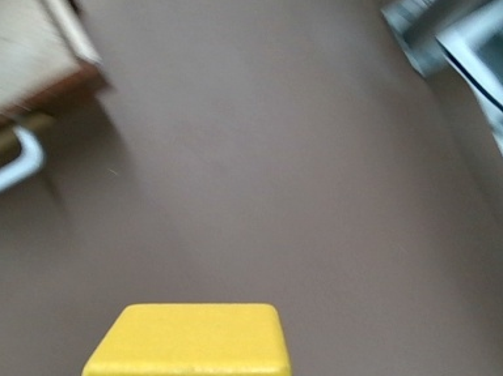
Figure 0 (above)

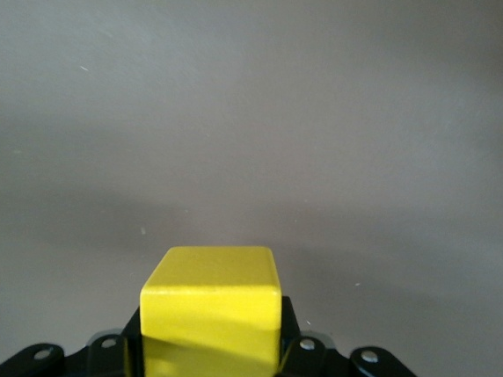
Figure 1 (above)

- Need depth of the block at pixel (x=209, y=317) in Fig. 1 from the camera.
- 11.7cm.
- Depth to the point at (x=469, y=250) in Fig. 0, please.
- 60.0cm.
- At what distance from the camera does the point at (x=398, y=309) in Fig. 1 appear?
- 29.8cm.
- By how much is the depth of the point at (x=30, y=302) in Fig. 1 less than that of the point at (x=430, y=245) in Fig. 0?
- 28.1cm.
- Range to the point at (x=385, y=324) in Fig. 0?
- 58.3cm.
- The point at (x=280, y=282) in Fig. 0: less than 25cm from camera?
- No.
